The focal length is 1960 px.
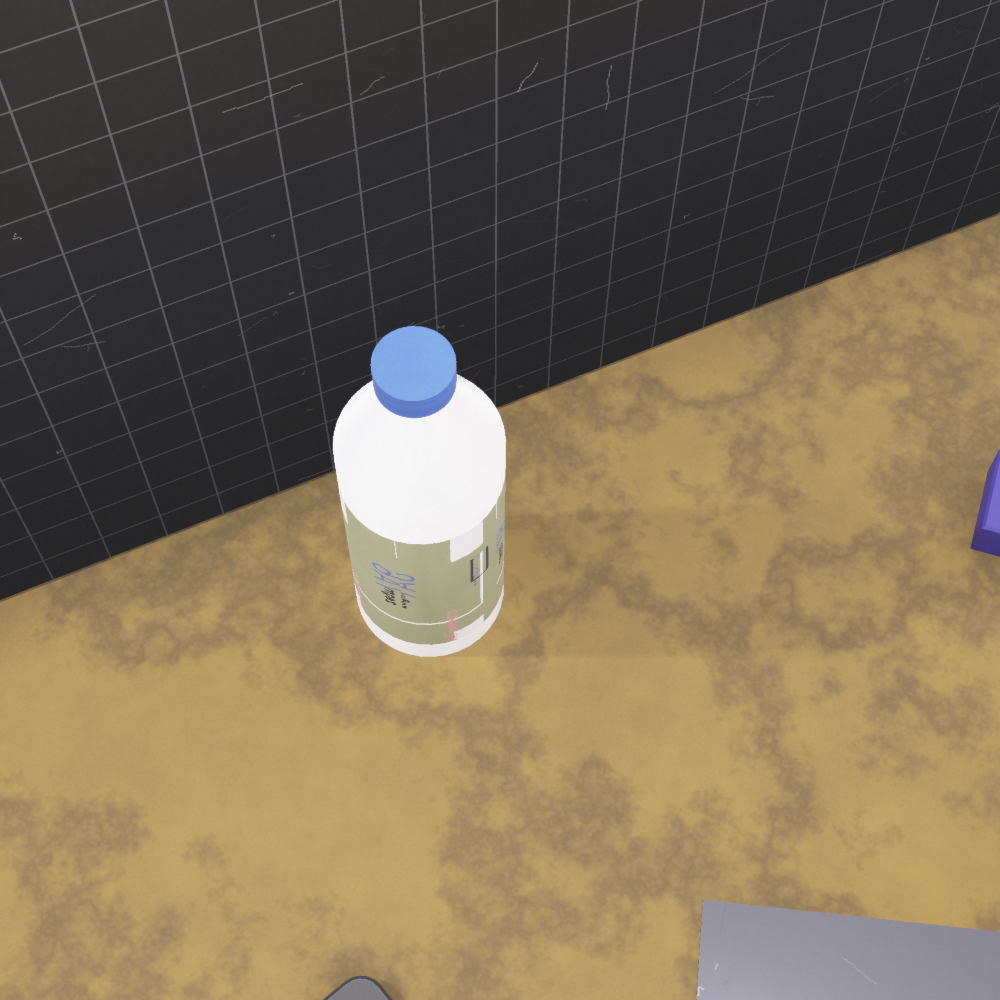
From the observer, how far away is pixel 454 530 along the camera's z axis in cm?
74.3

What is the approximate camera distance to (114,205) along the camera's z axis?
84.9 centimetres

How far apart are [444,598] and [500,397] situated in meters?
0.381

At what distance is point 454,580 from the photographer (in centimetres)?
78.6

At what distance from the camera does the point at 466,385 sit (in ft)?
2.392

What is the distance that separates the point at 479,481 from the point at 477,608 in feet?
0.369

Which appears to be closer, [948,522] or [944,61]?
[948,522]

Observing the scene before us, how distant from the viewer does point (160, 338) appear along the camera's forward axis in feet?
3.134

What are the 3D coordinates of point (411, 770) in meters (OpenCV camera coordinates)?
(-0.038, 0.116, 0.837)

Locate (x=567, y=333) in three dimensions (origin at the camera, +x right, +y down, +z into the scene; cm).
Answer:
(3.9, -9.6, 113.1)

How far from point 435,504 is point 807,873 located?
237 millimetres

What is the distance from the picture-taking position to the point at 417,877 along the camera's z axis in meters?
0.817

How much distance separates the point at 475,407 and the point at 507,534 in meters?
0.168

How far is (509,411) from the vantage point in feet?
2.986

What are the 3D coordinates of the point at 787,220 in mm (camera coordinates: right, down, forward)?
(165, -160, 1124)

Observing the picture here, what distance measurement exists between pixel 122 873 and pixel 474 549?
206 mm

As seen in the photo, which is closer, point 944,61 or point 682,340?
point 682,340

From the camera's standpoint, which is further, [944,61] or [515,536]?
[944,61]

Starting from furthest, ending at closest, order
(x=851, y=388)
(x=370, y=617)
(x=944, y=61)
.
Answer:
(x=944, y=61) → (x=851, y=388) → (x=370, y=617)

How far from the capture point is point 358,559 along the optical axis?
0.795 meters

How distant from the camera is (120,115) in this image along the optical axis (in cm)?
79.8

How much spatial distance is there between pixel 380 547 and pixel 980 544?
0.284 metres

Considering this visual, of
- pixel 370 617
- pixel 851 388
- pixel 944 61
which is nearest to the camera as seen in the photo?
pixel 370 617
